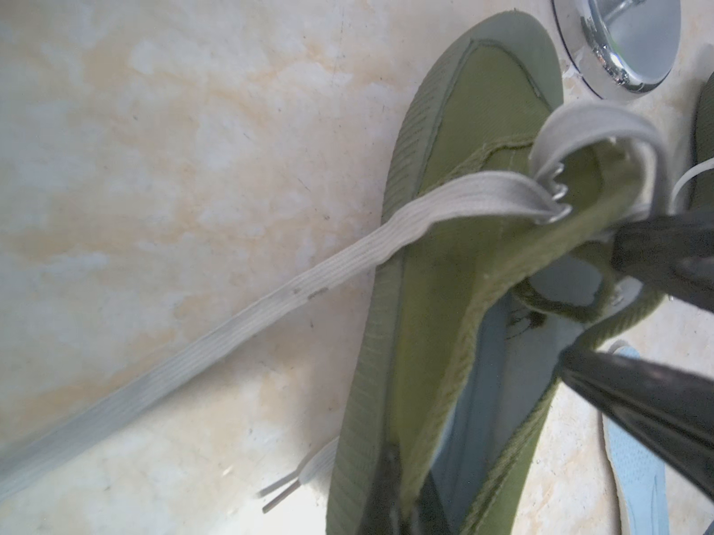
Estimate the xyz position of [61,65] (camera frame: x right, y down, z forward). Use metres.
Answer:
(-0.101, -0.065, 0.120)

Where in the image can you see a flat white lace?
(233, 325)

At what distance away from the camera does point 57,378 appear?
114 millimetres

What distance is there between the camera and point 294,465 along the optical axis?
13.8cm

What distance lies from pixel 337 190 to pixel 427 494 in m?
0.123

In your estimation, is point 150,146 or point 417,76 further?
point 417,76

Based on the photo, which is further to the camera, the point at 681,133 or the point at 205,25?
the point at 681,133

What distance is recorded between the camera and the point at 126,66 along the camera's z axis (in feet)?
0.414

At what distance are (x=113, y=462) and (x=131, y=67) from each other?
0.451 ft

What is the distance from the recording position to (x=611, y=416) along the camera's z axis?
0.209 feet

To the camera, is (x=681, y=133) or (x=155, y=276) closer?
(x=155, y=276)

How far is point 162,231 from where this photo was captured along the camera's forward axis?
0.417ft

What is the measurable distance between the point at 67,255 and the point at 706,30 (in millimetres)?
587

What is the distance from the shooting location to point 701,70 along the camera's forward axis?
11.80 inches

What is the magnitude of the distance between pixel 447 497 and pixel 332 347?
0.252 ft

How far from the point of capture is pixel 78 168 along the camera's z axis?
12.0 centimetres

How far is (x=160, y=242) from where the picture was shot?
127mm

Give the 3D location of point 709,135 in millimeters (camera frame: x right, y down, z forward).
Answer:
(358, -127, 269)
